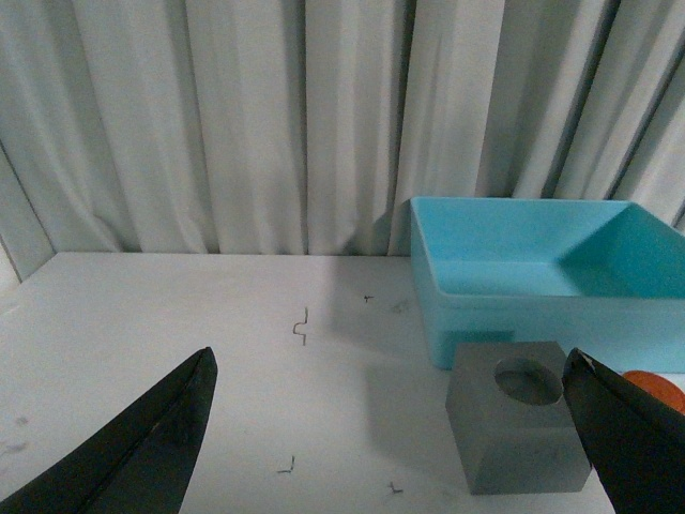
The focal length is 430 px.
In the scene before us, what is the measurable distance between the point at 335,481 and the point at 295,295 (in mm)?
263

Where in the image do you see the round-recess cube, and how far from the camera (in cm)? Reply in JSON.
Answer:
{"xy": [515, 435], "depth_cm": 29.6}

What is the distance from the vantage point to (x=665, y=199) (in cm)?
59.3

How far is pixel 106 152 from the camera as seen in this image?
0.57 m

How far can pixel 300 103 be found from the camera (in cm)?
53.3

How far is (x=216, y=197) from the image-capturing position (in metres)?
0.59

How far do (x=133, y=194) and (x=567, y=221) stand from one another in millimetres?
609

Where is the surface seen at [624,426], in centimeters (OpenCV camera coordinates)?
(5.4, 3.1, 8.1)

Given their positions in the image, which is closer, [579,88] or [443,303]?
[443,303]

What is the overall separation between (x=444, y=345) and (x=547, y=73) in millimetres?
360

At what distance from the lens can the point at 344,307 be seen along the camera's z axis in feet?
1.79

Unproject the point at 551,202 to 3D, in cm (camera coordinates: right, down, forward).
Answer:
(28.9, -8.4, 58.7)

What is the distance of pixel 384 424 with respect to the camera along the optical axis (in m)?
0.40

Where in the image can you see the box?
(504,312)

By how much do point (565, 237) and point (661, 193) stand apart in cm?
13.7

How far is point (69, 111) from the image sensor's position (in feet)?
1.75

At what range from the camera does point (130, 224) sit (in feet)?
2.07

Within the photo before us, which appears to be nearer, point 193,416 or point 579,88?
point 193,416

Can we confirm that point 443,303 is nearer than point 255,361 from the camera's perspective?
Yes
